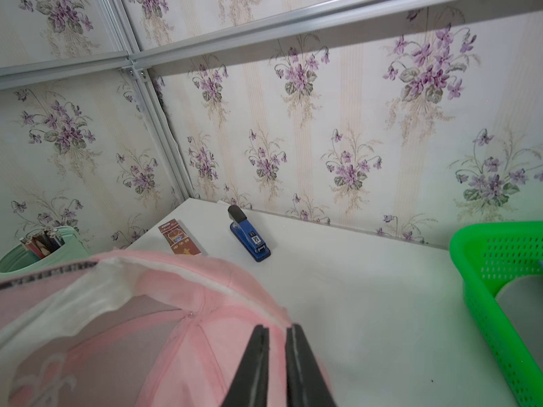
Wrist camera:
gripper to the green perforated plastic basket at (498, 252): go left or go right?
right
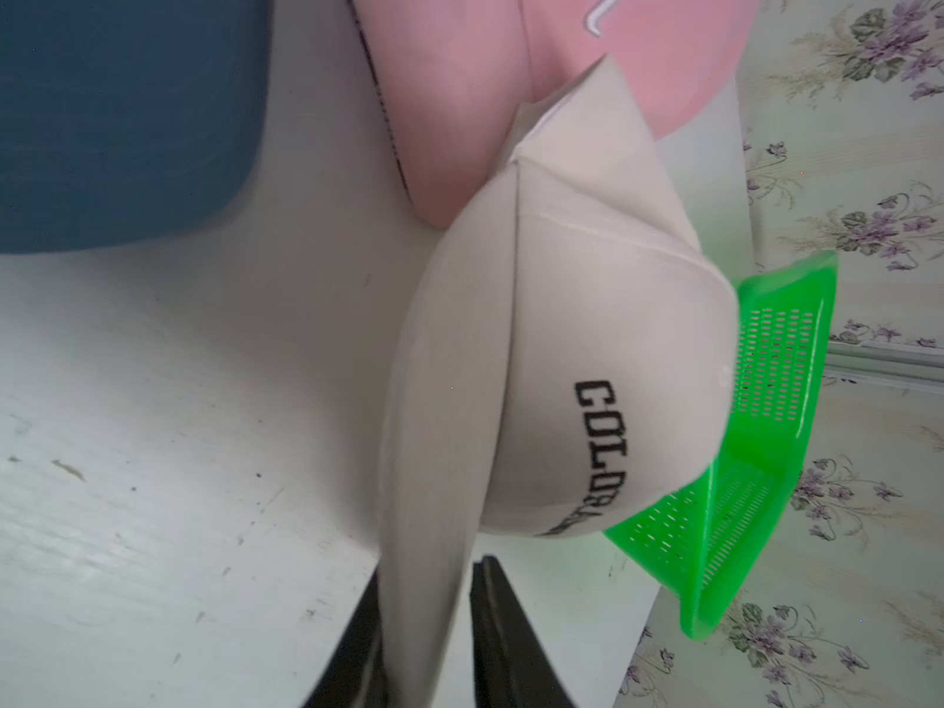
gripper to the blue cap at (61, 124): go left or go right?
left
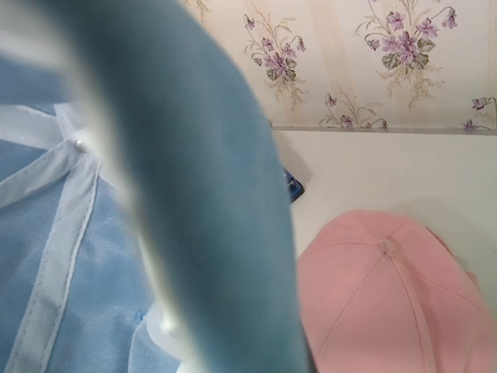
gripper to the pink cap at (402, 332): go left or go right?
right
